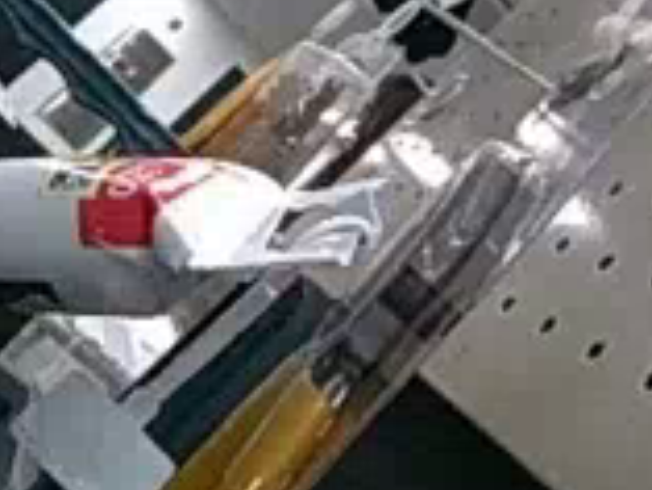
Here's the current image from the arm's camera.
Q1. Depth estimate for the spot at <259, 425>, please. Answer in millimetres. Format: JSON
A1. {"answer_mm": 188}

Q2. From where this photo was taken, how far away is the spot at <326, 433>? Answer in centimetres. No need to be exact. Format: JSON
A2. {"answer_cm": 18}

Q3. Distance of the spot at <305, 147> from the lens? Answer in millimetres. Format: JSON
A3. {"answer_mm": 340}

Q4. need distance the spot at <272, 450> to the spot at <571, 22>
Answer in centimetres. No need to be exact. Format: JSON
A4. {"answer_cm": 42}

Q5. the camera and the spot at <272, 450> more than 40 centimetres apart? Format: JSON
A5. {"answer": false}

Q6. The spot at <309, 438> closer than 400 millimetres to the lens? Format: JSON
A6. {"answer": true}

